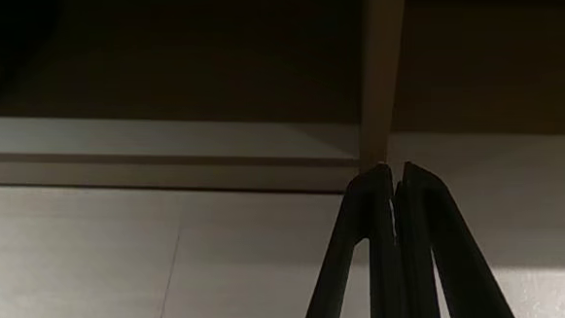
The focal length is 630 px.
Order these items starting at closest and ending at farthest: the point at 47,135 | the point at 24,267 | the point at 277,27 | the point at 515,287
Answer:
the point at 515,287 < the point at 24,267 < the point at 47,135 < the point at 277,27

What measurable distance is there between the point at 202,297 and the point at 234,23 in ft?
1.619

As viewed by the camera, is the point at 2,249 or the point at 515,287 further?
the point at 2,249

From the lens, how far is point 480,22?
1.203 metres

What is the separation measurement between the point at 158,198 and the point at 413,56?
0.520 meters

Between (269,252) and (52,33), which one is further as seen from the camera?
(52,33)

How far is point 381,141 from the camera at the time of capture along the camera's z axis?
2.825ft

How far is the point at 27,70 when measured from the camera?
1055 mm

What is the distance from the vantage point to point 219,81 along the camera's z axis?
3.330 feet

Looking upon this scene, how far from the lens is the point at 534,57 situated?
3.709ft

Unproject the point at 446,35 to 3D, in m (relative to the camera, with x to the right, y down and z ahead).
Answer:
(0.311, -0.232, 1.186)

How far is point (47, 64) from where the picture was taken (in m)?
1.064

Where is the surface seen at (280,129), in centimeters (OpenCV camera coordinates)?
(0.0, -4.2, 93.7)

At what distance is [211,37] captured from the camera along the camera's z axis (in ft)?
3.572

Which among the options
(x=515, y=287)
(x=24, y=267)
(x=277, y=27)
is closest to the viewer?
(x=515, y=287)

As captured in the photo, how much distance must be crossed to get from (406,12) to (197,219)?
1.969 feet

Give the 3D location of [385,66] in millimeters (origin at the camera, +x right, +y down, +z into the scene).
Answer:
(127, -112, 770)

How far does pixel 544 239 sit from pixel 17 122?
0.788 m

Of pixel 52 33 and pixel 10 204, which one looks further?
pixel 52 33

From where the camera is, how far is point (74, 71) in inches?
41.32

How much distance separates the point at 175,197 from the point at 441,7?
656 millimetres

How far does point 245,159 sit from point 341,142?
13.9 centimetres

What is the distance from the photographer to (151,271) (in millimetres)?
871
